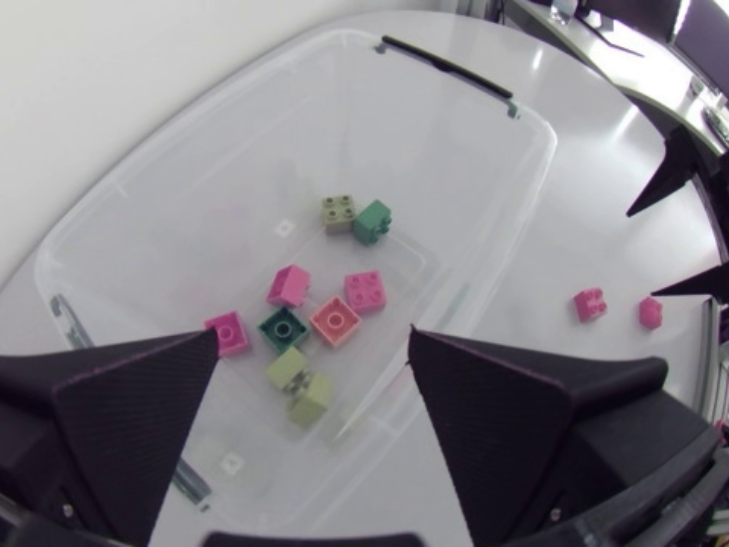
- Between the container located at 479,167 and the point at 96,233, which is nearer the lens?
(A) the point at 96,233
(B) the container located at 479,167
- A
- How far would I have to move to get from the point at 164,46 to the container located at 479,167 in a straight line?
(A) 654 millimetres
(B) 271 millimetres
(C) 1017 millimetres
(D) 421 millimetres
- D
- Guess how far the point at 29,169 is from the lens.
(A) 42 millimetres
(B) 137 millimetres
(C) 246 millimetres
(D) 76 millimetres
- C
- depth from camera for the point at 295,152
(A) 1049 millimetres
(B) 532 millimetres
(C) 2069 millimetres
(D) 269 millimetres
- D
- How far away from the viewer does the point at 541,246 sit?
(A) 604 millimetres
(B) 136 millimetres
(C) 367 millimetres
(D) 223 millimetres
- C
- The point at 343,511 — depth?
(A) 461 millimetres
(B) 238 millimetres
(C) 893 millimetres
- B
- What is the true 3D distance from the point at 29,169 to the point at 249,341?
(A) 219 millimetres
(B) 90 millimetres
(C) 140 millimetres
(D) 343 millimetres
- D
